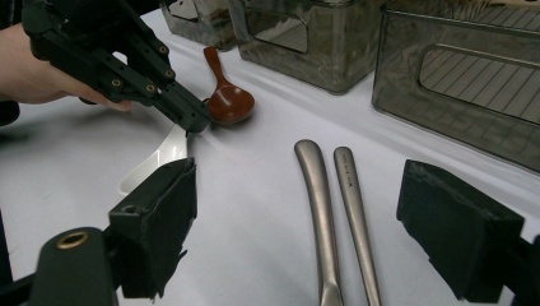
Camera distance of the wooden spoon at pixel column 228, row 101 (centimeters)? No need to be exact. approximately 24cm
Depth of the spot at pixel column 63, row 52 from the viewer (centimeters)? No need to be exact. approximately 18cm
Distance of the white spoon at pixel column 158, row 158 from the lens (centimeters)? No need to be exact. approximately 21cm
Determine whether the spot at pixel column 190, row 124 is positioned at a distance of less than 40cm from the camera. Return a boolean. true
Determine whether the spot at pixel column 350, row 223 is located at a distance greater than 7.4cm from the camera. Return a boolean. true
